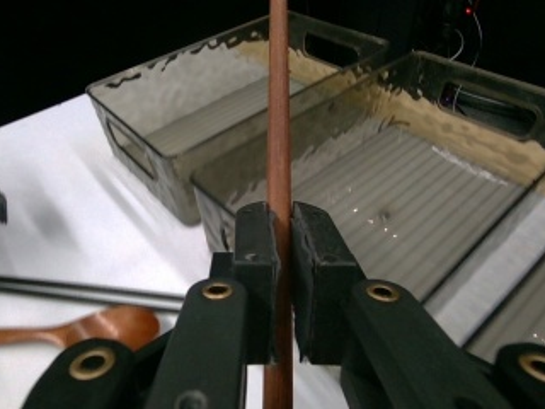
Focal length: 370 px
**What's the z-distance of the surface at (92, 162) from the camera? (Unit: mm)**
Around 377 mm

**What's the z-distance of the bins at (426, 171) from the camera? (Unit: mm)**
Around 350 mm

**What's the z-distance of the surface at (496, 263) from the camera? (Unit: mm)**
Around 278 mm

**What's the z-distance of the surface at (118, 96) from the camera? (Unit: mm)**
Around 359 mm

